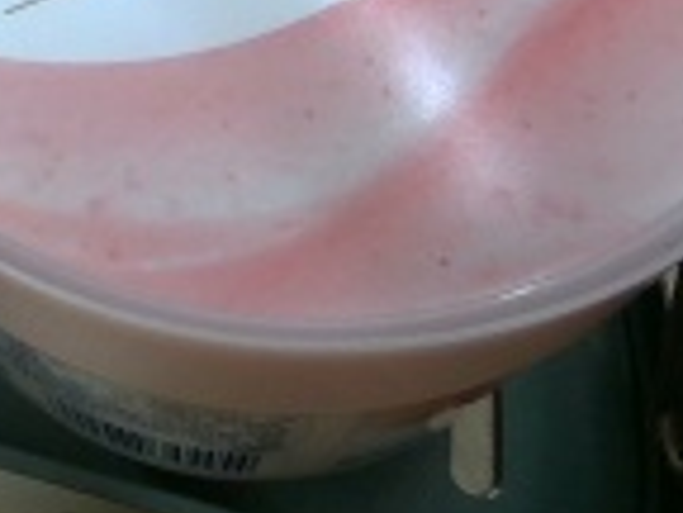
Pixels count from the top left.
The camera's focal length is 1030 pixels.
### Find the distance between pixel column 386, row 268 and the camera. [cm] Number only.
6.6

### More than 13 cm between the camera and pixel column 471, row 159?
no

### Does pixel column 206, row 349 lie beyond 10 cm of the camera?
no

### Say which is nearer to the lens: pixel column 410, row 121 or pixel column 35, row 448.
pixel column 410, row 121

